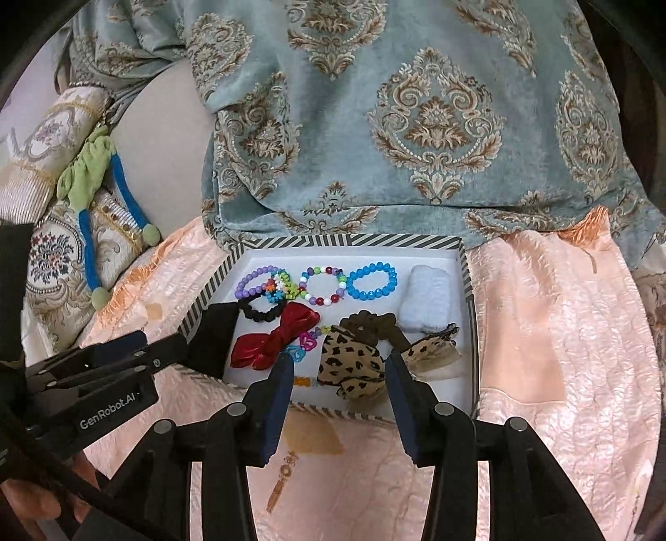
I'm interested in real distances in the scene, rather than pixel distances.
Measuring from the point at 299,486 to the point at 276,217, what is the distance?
0.427 m

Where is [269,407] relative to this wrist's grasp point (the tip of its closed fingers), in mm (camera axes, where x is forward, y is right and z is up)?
(-50, -23, -1)

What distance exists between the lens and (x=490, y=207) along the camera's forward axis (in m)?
0.339

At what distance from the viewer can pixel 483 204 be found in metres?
0.335

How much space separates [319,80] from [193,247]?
1.376 ft

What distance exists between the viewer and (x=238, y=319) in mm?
315

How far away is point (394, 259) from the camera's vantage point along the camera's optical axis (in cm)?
33.4

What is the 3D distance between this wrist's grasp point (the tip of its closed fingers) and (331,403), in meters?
0.109

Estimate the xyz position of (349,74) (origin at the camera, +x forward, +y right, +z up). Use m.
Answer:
(0.305, 0.023, 0.363)

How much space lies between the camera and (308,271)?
347 millimetres

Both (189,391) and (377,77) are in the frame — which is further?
(377,77)

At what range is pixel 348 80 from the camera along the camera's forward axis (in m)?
0.310

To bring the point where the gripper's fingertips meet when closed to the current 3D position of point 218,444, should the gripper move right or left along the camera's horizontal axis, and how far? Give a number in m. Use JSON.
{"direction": "left", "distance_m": 0.035}

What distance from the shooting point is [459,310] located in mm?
252

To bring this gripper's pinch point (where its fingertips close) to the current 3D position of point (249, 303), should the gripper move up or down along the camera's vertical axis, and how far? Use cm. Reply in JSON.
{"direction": "up", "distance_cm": 2.6}

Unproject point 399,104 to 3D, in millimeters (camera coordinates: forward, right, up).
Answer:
(307, 98, 295)

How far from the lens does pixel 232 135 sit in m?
0.367

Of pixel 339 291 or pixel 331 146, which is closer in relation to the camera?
pixel 339 291

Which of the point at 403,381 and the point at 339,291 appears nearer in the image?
the point at 403,381

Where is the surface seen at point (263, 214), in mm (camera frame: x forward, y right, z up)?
(488, -146, 165)

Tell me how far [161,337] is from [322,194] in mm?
346

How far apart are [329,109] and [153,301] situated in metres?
0.470

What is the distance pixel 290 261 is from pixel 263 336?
0.142 metres

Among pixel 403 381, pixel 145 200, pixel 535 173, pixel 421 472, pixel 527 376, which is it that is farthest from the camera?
pixel 145 200

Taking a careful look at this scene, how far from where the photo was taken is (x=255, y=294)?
0.336 m

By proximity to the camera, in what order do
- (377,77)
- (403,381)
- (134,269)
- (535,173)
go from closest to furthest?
(403,381), (535,173), (377,77), (134,269)

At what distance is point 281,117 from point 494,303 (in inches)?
17.95
